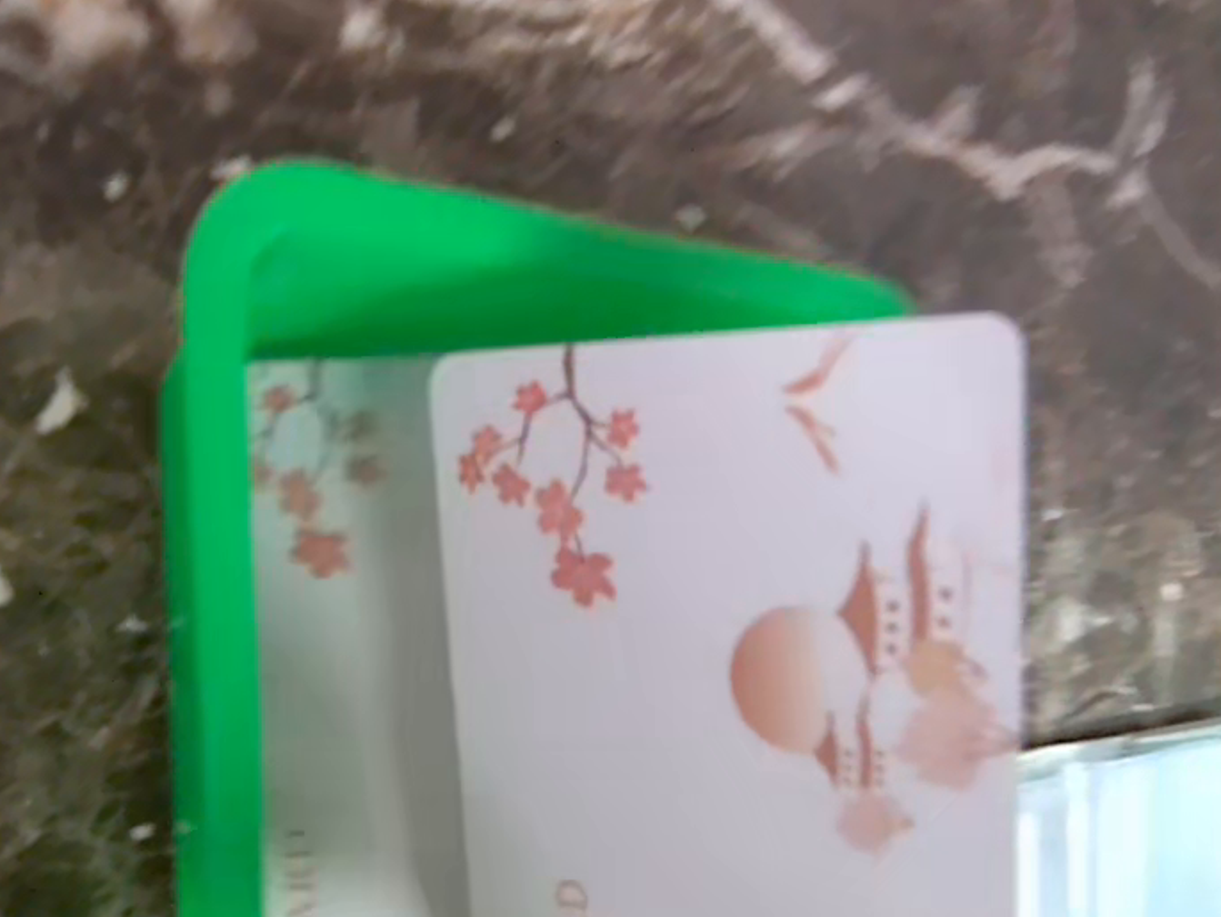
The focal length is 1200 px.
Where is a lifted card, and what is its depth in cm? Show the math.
Pixel: (732, 784)
Edges: (462, 818), (1015, 813)
Span in pixels = √((1015 - 462)² + (818 - 813)²) = 553 px
True span ≈ 5.4 cm
Depth = focal length · true span / span in pixels = 1200 · 5.4 / 553 = 11.7 cm
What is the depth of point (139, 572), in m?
0.14
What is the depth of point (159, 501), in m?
0.14
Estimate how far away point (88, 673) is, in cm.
13.4
